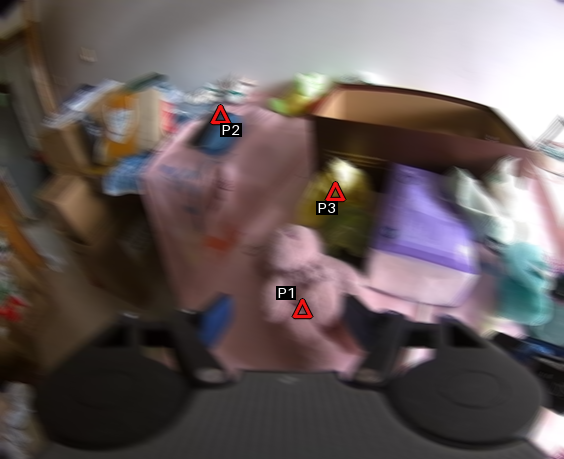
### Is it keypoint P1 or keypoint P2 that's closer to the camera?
keypoint P1

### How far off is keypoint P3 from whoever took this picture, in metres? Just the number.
0.310

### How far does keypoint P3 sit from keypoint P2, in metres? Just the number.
0.520

